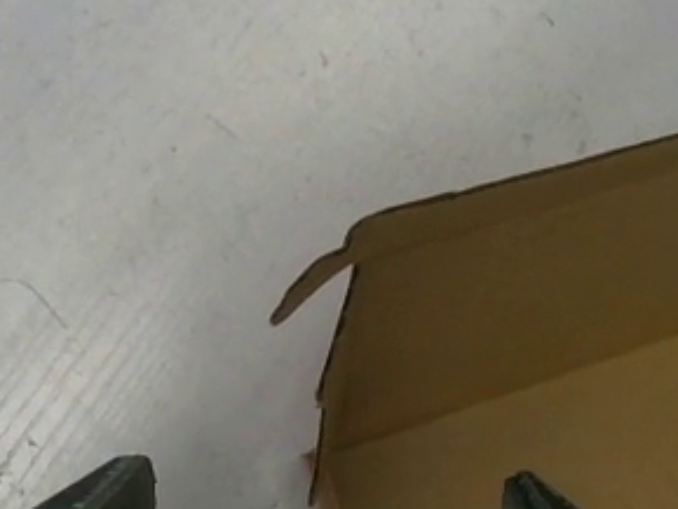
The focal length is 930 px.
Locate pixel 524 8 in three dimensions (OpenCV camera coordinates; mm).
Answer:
(56, -73, 289)

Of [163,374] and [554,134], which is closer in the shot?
[163,374]

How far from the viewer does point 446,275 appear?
0.582ft

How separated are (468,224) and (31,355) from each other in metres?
0.136

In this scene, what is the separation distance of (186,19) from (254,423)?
0.113 m

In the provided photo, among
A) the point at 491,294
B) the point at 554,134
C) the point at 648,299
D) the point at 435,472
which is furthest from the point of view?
the point at 554,134

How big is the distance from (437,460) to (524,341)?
4.9 cm

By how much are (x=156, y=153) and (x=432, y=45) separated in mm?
87

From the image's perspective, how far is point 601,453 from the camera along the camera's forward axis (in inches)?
10.46

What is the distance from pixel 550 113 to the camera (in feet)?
0.933

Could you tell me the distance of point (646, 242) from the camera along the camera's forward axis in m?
0.199

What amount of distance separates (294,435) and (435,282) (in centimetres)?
8.9

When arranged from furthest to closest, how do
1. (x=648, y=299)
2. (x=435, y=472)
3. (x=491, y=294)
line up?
1. (x=435, y=472)
2. (x=648, y=299)
3. (x=491, y=294)

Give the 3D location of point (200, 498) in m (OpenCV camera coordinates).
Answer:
(-0.037, 0.065, 0.241)

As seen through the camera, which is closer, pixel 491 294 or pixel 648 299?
pixel 491 294

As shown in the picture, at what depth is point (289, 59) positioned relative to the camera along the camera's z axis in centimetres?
27.0

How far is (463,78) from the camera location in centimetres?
28.1

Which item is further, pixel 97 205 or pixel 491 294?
pixel 97 205

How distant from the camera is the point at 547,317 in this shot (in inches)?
8.61

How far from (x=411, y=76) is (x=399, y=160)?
0.026 m

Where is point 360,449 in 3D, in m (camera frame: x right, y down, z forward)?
(0.006, 0.054, 0.252)

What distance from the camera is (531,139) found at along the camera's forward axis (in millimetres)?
281

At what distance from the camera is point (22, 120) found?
251 mm
